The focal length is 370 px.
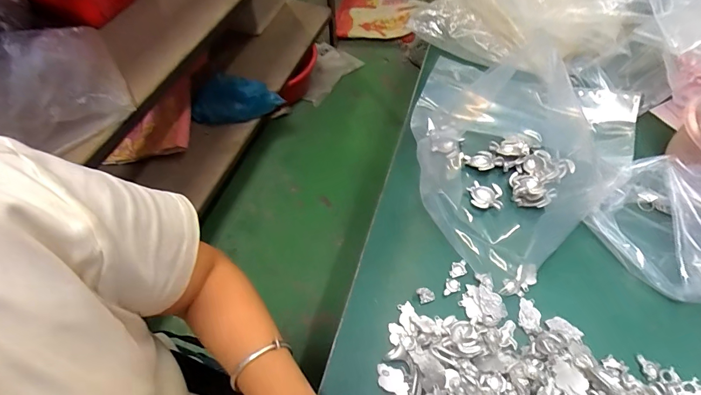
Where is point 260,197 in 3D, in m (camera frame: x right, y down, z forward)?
(-0.324, 0.001, 1.318)

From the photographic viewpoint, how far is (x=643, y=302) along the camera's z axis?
42.5 centimetres

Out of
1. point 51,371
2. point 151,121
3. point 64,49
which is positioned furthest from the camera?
point 151,121

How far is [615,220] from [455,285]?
22.4cm

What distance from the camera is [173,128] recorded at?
1071mm

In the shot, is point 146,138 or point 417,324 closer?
point 417,324

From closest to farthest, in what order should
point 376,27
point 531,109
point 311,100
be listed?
point 531,109 → point 311,100 → point 376,27

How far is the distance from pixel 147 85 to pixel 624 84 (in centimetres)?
110.6

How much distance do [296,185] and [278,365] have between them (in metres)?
1.060

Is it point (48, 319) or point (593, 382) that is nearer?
point (48, 319)

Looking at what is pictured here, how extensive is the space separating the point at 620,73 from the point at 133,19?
1.036 meters

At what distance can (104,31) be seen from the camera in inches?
37.35

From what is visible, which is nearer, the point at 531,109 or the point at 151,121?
the point at 531,109

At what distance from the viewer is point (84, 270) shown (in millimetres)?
218

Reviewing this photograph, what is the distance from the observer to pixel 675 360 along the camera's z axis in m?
0.385

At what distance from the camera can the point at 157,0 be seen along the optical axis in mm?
905

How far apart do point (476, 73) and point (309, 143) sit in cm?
93.5

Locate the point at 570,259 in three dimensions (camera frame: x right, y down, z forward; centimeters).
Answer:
(26.9, 7.5, 44.9)

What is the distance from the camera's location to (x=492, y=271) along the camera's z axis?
0.425 metres

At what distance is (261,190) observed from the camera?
1.320 metres

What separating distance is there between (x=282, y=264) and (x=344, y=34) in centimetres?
104.4

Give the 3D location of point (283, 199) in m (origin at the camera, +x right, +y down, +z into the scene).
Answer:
(-0.242, 0.007, 1.325)

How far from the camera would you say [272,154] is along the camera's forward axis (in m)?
1.369
